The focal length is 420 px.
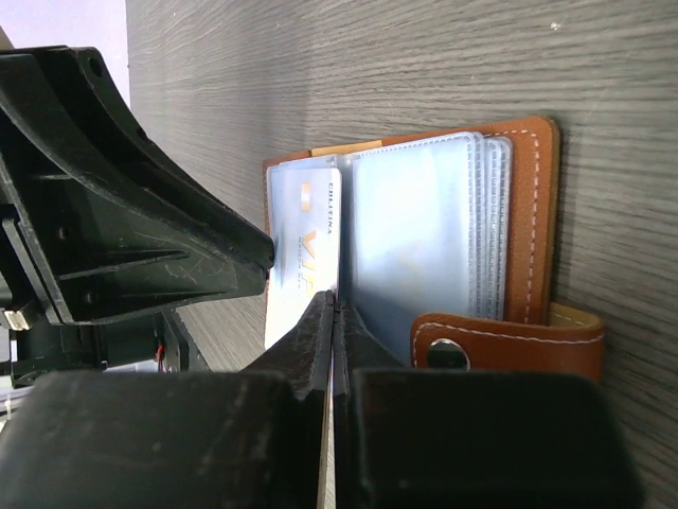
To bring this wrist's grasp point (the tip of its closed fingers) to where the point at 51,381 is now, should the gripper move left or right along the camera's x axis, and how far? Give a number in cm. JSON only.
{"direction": "left", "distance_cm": 2.2}

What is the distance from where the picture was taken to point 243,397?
3.3 centimetres

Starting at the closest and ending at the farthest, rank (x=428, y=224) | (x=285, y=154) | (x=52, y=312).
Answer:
(x=428, y=224) → (x=52, y=312) → (x=285, y=154)

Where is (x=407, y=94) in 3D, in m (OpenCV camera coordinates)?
(0.021, -0.050, 0.130)

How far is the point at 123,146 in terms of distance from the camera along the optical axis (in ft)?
0.575

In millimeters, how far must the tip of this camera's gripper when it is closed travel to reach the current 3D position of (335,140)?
65

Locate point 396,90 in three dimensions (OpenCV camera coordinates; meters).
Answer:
(0.018, -0.053, 0.134)

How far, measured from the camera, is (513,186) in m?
0.096

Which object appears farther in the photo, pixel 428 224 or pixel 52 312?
pixel 52 312

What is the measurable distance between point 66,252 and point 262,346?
119mm

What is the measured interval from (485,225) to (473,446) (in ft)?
0.254

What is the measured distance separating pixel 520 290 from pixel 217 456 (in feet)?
0.275

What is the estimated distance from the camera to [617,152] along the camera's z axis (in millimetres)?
82

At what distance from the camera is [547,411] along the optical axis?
33 millimetres

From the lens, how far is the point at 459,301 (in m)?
0.108

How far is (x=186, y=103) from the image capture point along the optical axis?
13.58 inches

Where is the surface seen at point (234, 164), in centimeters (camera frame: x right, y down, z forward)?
(-6.7, -5.7, 26.3)

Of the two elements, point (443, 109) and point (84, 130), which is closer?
point (443, 109)

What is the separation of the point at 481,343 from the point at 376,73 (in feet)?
0.325

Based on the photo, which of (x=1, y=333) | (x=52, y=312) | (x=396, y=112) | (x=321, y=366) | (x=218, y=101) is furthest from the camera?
(x=1, y=333)

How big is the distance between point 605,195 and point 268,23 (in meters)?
0.185

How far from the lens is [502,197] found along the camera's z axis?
0.097 meters

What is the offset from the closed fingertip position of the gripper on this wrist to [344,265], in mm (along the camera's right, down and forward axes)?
(4, -14, 1)

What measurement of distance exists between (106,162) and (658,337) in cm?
17.3

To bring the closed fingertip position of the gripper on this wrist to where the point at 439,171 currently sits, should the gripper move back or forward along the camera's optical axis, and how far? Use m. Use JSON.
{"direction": "back", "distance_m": 0.039}

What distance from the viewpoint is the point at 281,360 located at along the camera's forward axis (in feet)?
0.281

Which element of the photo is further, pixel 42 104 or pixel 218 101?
pixel 218 101
